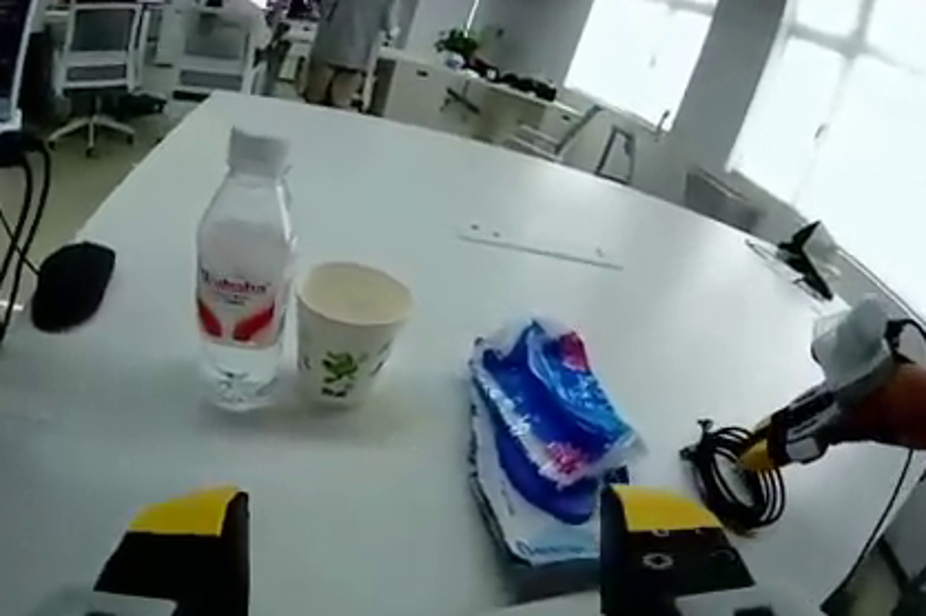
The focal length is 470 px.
If I'm looking into the lens and want the paper cup moved next to the black mouse, do I move it to my right or left?
A) right B) left
-> A) right
If this photo were flipped horizontally, which side of the black mouse would the paper cup appear on, left or right?
A) right B) left
-> B) left
